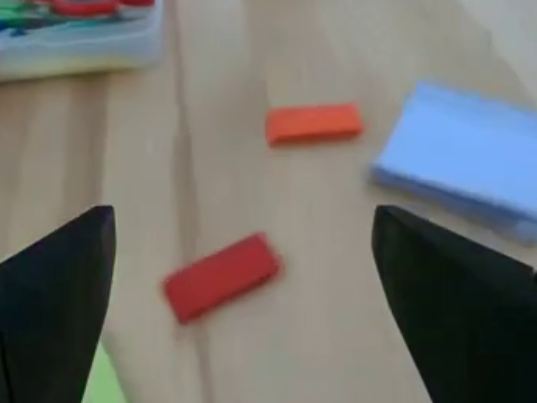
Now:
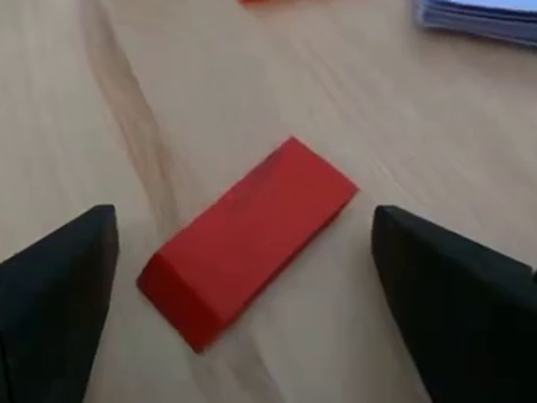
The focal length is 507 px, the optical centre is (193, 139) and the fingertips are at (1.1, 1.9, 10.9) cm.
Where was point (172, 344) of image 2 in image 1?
[168, 317]
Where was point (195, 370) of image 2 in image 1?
[177, 332]
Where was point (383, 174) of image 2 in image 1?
[308, 265]
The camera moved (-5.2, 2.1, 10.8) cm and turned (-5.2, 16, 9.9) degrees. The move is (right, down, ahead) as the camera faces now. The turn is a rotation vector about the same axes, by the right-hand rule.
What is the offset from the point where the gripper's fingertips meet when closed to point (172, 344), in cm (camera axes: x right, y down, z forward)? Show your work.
Same point in image 1: (168, 317)
Lens distortion: small
Without the rotation = (168, 317) rotated by (5.2, -16, -9.9) degrees = (52, 288)
Shift in x = 52 - 172 = -120 px
Pixels from centre = 52 - 193 = -141 px
Depth = (focal length · move right - pixels from centre · move ahead) / shift = (507 · (-5.2) - (-141) · 10.8) / (-120) = (-2636.4 - (-1522.8)) / (-120) = -1113.6 / (-120) = 9.3 cm
Right of the camera = (x - centre x) · depth / focal length = (172 - 193) · 9.3 / 507 = -0.4 cm
Down from the camera = (y - centre y) · depth / focal length = (344 - 139) · 9.3 / 507 = 3.8 cm
Offset = (right, down, depth) - fingertips = (-0.4, 3.8, 9.3) - (1.1, 1.9, 10.9) = (-1.5, 1.9, -1.6) cm
Would the fingertips close on that exact spot? maybe
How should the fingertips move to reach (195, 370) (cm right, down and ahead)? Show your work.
Same point in image 1: (177, 332)
Lens distortion: small
Without the rotation = (177, 332) rotated by (5.2, -16, -9.9) degrees = (64, 300)
Shift in x = 64 - 195 = -131 px
Pixels from centre = 64 - 193 = -129 px
Depth = (focal length · move right - pixels from centre · move ahead) / shift = (507 · (-5.2) - (-129) · 10.8) / (-131) = (-2636.4 - (-1393.2)) / (-131) = -1243.2 / (-131) = 9.5 cm
Right of the camera = (x - centre x) · depth / focal length = (195 - 193) · 9.5 / 507 = 0.0 cm
Down from the camera = (y - centre y) · depth / focal length = (370 - 139) · 9.5 / 507 = 4.3 cm
Offset = (right, down, depth) - fingertips = (0.0, 4.3, 9.5) - (1.1, 1.9, 10.9) = (-1.1, 2.4, -1.4) cm
Would the fingertips close on that exact spot? no
